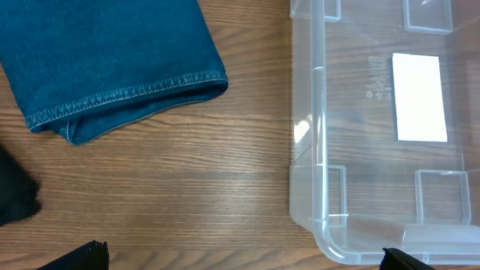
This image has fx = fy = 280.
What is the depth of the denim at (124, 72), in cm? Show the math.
Actual span ≈ 22.4 cm
Opposite edges: (5, 72), (225, 72)
Span in pixels = 225 - 5 = 220 px
Distance = focal length · actual span / span in pixels = 280 · 22.4 / 220 = 28.5 cm
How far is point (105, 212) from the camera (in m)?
0.319
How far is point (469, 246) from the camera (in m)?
0.247
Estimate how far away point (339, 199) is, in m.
0.355
